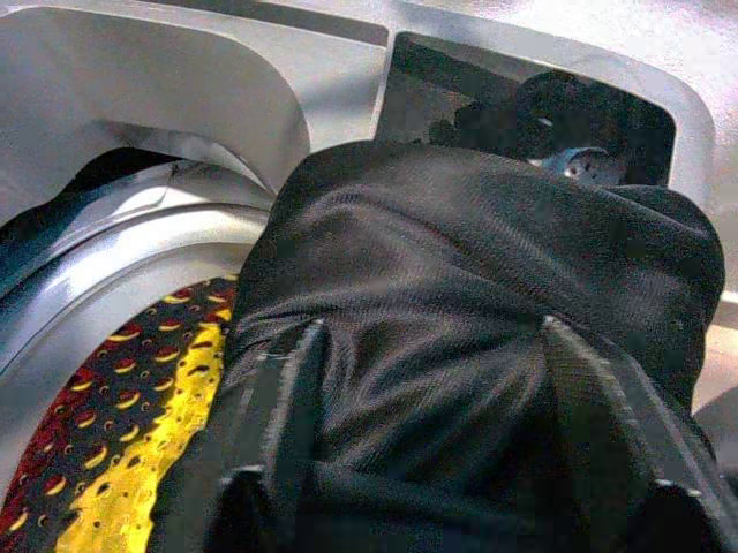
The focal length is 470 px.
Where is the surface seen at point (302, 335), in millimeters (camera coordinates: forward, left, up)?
(104, 16, -13)

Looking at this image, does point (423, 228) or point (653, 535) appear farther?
point (423, 228)

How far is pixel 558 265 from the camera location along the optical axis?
0.115m

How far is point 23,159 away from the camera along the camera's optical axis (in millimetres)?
227

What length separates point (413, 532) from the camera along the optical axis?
8.5 centimetres

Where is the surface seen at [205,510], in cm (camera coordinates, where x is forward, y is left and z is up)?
(6.2, 2.3, -3.1)

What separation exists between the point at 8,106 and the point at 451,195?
0.212 m

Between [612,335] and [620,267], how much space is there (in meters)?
0.018

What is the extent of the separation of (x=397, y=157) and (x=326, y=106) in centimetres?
5.6

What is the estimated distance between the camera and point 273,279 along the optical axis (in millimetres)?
127

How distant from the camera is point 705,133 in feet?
0.534

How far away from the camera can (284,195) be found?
14.8 cm

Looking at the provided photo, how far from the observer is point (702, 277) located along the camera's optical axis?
120 mm

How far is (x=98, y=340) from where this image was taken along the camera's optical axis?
0.338 metres

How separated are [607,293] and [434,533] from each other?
7.0 centimetres

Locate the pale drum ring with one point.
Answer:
[128,277]

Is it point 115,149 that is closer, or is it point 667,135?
point 667,135

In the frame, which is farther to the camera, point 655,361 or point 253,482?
point 655,361
